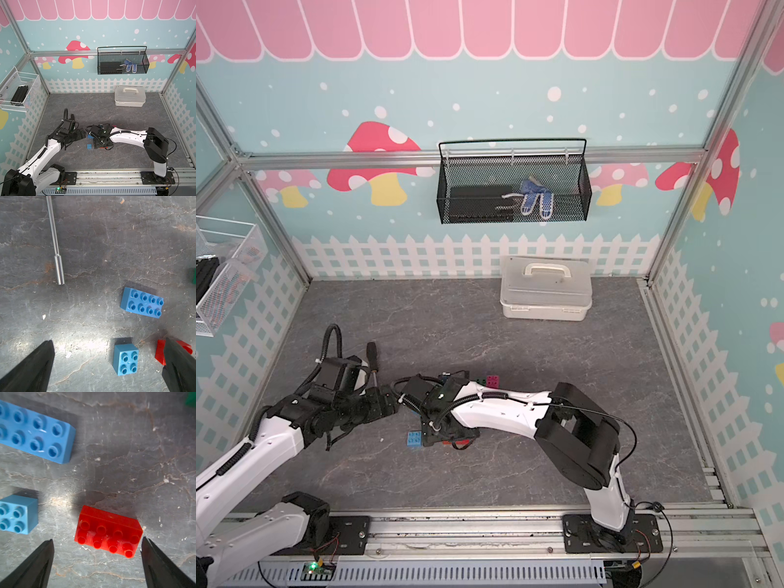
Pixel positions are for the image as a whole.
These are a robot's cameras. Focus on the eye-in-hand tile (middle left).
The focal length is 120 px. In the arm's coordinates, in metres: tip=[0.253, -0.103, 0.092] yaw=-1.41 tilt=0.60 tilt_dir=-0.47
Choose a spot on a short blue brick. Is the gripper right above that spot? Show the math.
Short blue brick: pixel (126, 359)
Where the gripper would land: (85, 319)
Offset right in the picture ≈ 0.053 m
Offset up in the picture ≈ -0.052 m
Picture right, in the arm's axes = (cos(yaw), sin(yaw)) = (cos(-1.41), sin(-1.41)) = (0.160, -0.987)
Picture up, in the arm's axes = (-sin(yaw), cos(yaw)) = (0.987, 0.160)
Move = offset right × picture right + offset up × picture up = 0.053 × (0.160, -0.987) + (-0.052) × (0.987, 0.160) = (-0.043, -0.061) m
New position = tip + move = (0.253, -0.103) + (-0.043, -0.061) = (0.210, -0.164) m
Length of the move = √((-0.043)² + (-0.061)²) = 0.075 m
Lined up (within 0.02 m)? 0.075 ≥ 0.02, so no
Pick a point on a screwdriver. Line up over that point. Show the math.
Screwdriver: pixel (53, 231)
Where the gripper would land: (85, 319)
Offset right in the picture ≈ -0.041 m
Offset up in the picture ≈ 0.105 m
Picture right, in the arm's axes = (cos(yaw), sin(yaw)) = (cos(-1.41), sin(-1.41)) = (0.160, -0.987)
Picture up, in the arm's axes = (-sin(yaw), cos(yaw)) = (0.987, 0.160)
Move = offset right × picture right + offset up × picture up = -0.041 × (0.160, -0.987) + 0.105 × (0.987, 0.160) = (0.097, 0.057) m
New position = tip + move = (0.253, -0.103) + (0.097, 0.057) = (0.350, -0.046) m
Length of the move = √(0.097² + 0.057²) = 0.113 m
Already lined up (within 0.02 m)? 0.113 ≥ 0.02, so no
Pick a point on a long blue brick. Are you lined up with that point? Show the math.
Long blue brick: pixel (141, 303)
Where the gripper would land: (85, 319)
Offset right in the picture ≈ 0.079 m
Offset up in the picture ≈ 0.021 m
Picture right, in the arm's axes = (cos(yaw), sin(yaw)) = (cos(-1.41), sin(-1.41)) = (0.160, -0.987)
Picture up, in the arm's axes = (-sin(yaw), cos(yaw)) = (0.987, 0.160)
Move = offset right × picture right + offset up × picture up = 0.079 × (0.160, -0.987) + 0.021 × (0.987, 0.160) = (0.033, -0.075) m
New position = tip + move = (0.253, -0.103) + (0.033, -0.075) = (0.286, -0.178) m
Length of the move = √(0.033² + (-0.075)²) = 0.082 m
Lined up (within 0.02 m)? 0.082 ≥ 0.02, so no
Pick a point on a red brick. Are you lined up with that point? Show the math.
Red brick: pixel (159, 351)
Where the gripper would land: (85, 319)
Offset right in the picture ≈ 0.128 m
Offset up in the picture ≈ -0.063 m
Picture right, in the arm's axes = (cos(yaw), sin(yaw)) = (cos(-1.41), sin(-1.41)) = (0.160, -0.987)
Picture up, in the arm's axes = (-sin(yaw), cos(yaw)) = (0.987, 0.160)
Move = offset right × picture right + offset up × picture up = 0.128 × (0.160, -0.987) + (-0.063) × (0.987, 0.160) = (-0.042, -0.136) m
New position = tip + move = (0.253, -0.103) + (-0.042, -0.136) = (0.211, -0.239) m
Length of the move = √((-0.042)² + (-0.136)²) = 0.142 m
Lined up (within 0.02 m)? 0.142 ≥ 0.02, so no
